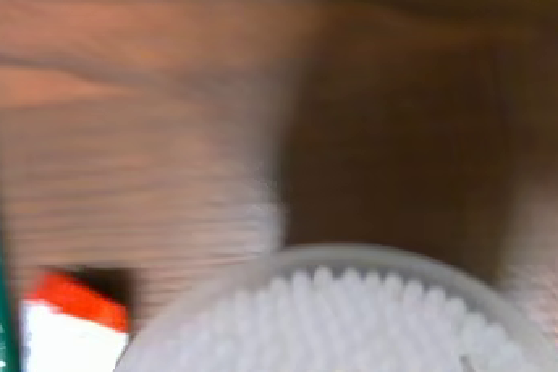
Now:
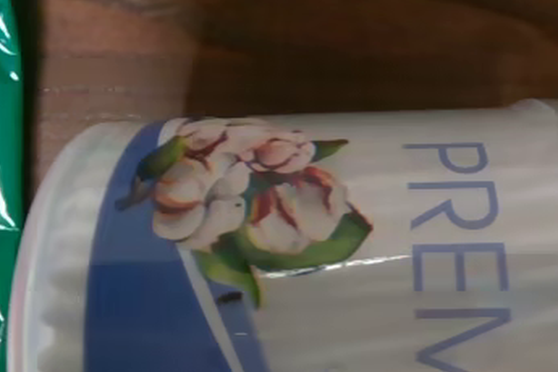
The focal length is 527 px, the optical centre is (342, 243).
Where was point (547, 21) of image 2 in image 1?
out of view
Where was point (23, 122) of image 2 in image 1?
out of view
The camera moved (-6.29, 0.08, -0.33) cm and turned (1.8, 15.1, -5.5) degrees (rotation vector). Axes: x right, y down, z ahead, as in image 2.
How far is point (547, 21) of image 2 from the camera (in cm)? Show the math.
Match in image 1: out of view, so can't triangulate
Estimated depth ≈ 12.5 cm
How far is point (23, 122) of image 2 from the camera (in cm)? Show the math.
Match in image 1: out of view, so can't triangulate
Estimated depth ≈ 12.6 cm
